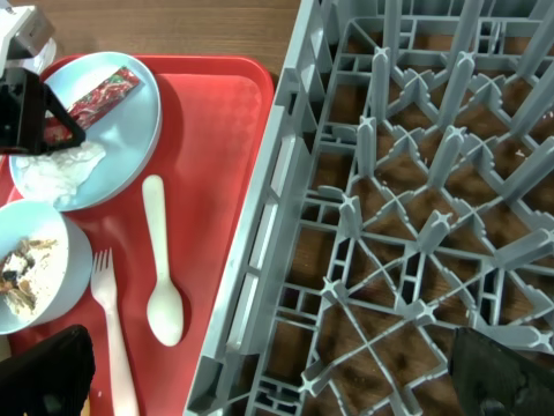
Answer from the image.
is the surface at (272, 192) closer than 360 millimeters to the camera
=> Yep
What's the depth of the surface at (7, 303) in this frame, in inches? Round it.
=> I'd estimate 13 inches.
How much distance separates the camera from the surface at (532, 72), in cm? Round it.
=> That's 29 centimeters.
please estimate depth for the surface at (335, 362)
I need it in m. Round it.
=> Around 0.27 meters.
